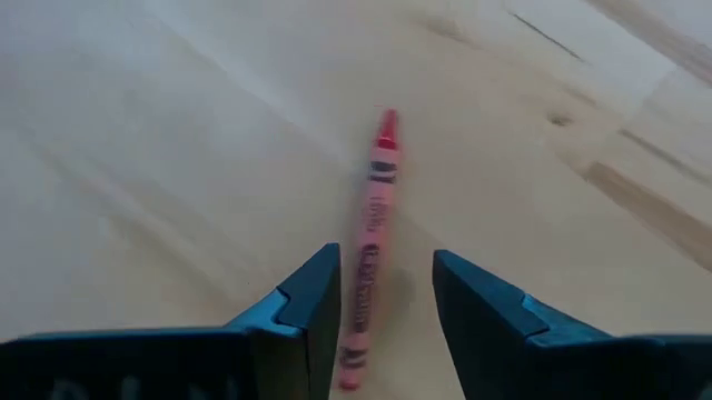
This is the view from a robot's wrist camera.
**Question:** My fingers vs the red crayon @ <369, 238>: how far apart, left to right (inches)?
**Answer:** 0.3 inches left to line up with the red crayon @ <369, 238>.

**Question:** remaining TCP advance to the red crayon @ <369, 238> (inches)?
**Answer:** Looks like 0.5 inches.

